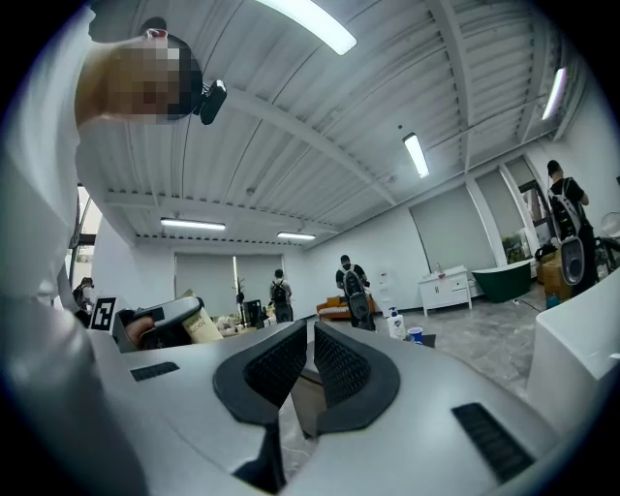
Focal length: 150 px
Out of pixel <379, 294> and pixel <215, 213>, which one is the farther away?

Ranking pixel <379, 294> and pixel <215, 213> by depth, the farther comes out as pixel <379, 294>.

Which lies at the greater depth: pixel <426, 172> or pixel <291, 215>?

Of the two, pixel <426, 172> and pixel <291, 215>, the farther is pixel <291, 215>.

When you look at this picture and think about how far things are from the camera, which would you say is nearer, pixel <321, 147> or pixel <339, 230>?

Measured from the camera, the closer of pixel <321, 147> and pixel <339, 230> is pixel <321, 147>.

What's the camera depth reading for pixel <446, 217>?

Pixel <446, 217> appears at a camera distance of 265 cm.

